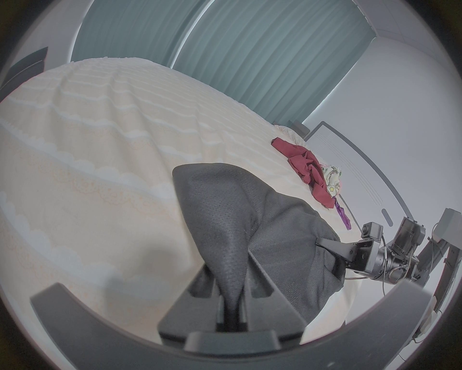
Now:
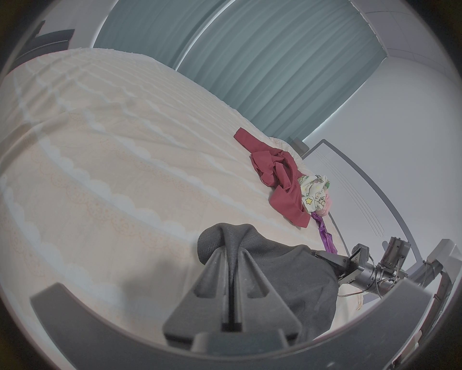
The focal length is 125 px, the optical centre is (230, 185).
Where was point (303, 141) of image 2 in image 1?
[303, 123]
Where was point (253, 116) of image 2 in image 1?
[255, 105]
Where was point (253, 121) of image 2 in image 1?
[258, 110]
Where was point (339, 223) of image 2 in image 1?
[345, 197]
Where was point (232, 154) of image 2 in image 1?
[284, 165]
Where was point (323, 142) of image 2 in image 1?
[322, 124]
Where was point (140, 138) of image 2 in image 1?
[261, 179]
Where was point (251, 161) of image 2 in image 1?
[290, 166]
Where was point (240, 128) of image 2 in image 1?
[276, 138]
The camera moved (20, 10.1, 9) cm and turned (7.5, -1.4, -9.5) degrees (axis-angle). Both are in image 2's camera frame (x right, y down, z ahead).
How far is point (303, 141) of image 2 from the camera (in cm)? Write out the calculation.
Same point in image 1: (303, 123)
Lens distortion: too large to triangulate
Depth by eye ≈ 152.2 cm
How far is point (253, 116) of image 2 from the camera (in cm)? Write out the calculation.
Same point in image 1: (255, 105)
Lens distortion: too large to triangulate
Depth by eye ≈ 137.0 cm
